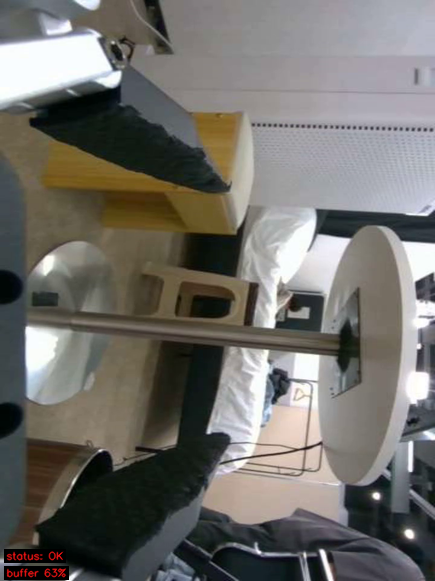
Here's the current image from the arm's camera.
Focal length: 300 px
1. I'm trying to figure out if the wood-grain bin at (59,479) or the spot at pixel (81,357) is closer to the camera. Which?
The wood-grain bin at (59,479)
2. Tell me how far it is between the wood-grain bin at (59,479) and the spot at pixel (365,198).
131.3 centimetres
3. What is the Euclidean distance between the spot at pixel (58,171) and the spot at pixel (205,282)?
87.5 centimetres
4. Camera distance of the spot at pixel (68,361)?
103.6 centimetres
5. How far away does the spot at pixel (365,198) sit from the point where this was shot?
132.4 centimetres
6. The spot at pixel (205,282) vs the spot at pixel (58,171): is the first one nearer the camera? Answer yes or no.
No
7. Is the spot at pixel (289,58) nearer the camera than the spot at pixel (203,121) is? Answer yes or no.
No
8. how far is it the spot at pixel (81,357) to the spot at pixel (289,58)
121.8 centimetres
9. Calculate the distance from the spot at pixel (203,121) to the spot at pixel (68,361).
83.8 centimetres
